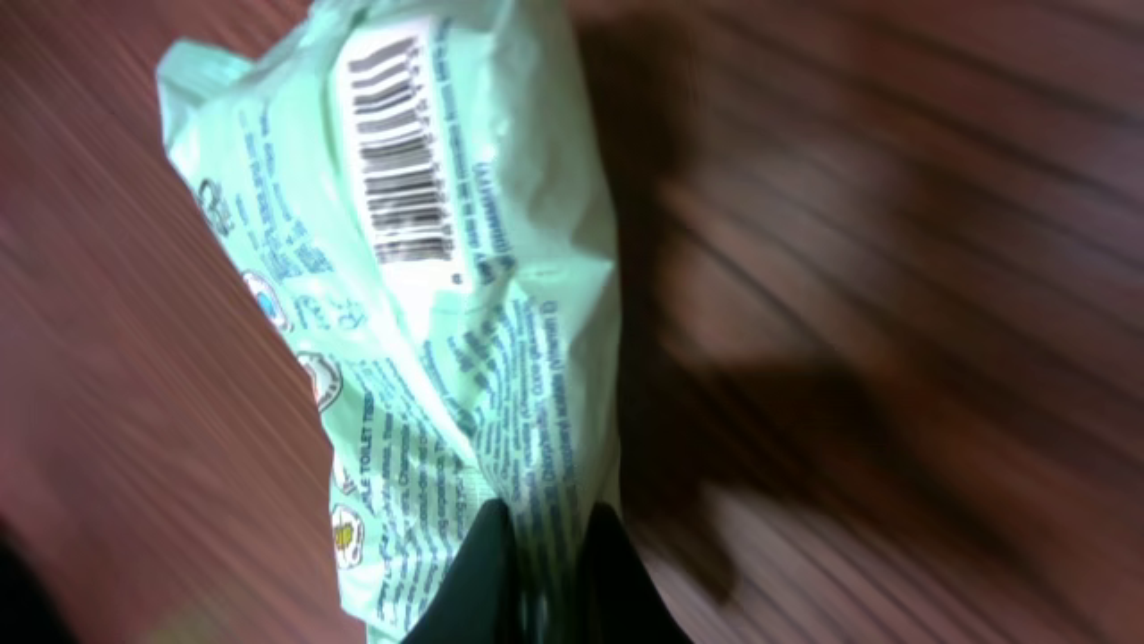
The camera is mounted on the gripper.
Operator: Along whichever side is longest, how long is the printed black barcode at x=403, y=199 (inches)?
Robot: Estimated 1.1 in.
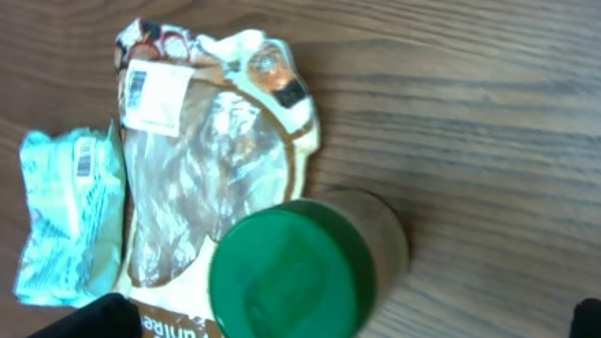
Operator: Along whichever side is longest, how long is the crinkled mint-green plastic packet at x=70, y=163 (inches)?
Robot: Estimated 4.5 in.
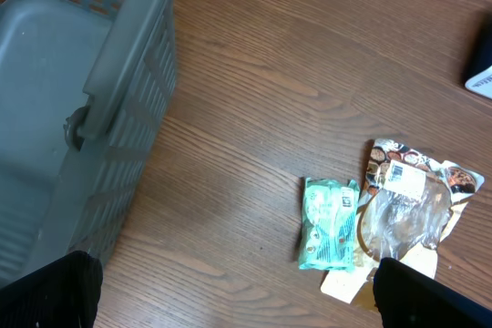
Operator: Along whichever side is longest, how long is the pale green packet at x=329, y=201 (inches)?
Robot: Estimated 4.5 in.
